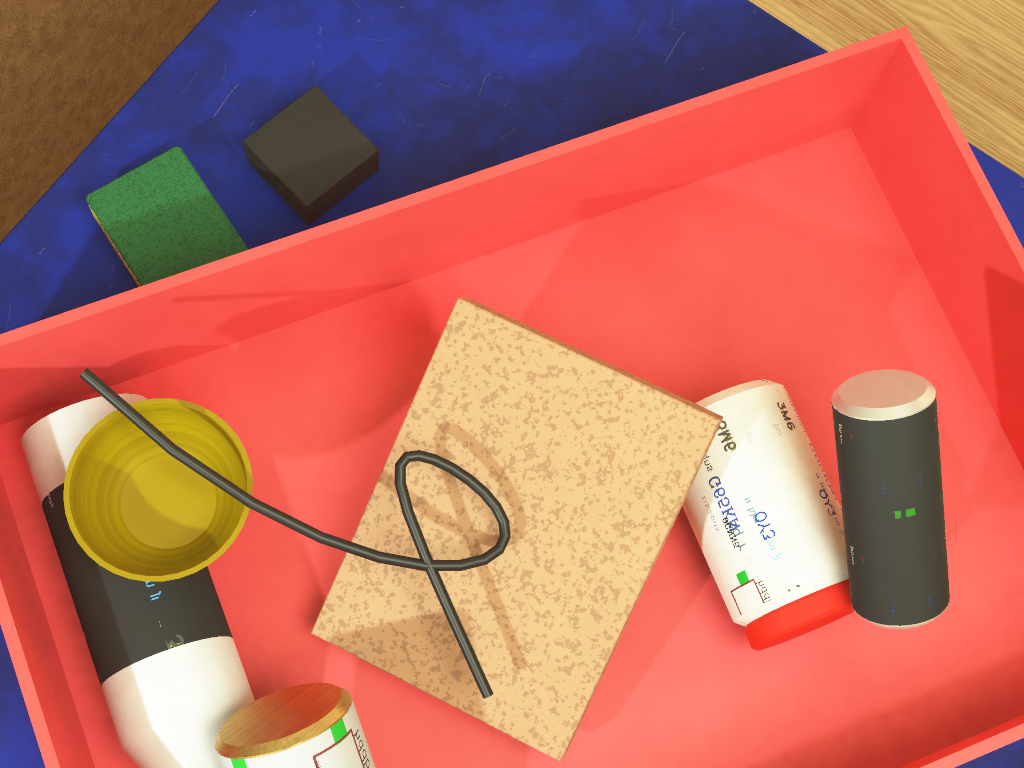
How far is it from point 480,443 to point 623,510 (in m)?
0.088

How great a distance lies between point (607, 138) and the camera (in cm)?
94.8

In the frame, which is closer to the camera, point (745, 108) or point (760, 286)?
point (745, 108)

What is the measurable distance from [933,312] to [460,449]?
13.35 inches

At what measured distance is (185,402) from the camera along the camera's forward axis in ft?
2.906

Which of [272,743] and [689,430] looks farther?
[689,430]

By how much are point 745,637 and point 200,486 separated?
1.098ft

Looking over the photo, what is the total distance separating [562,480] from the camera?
2.977 ft

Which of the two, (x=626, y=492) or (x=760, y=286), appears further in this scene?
(x=760, y=286)

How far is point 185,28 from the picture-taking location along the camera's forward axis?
1561 millimetres

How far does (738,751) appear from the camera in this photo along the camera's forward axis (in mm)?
961

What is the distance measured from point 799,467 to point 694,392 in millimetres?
114

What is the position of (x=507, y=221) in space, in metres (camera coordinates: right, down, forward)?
(-0.003, -0.100, 1.007)

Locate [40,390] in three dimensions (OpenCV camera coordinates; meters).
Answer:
(-0.278, 0.004, 0.966)

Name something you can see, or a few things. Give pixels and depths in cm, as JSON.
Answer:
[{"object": "jar", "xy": [769, 518], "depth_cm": 92.0}, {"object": "can", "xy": [892, 497], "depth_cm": 84.6}]

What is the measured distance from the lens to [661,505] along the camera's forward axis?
89.6 centimetres

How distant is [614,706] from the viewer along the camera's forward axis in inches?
37.96

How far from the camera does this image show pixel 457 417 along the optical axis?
918 mm
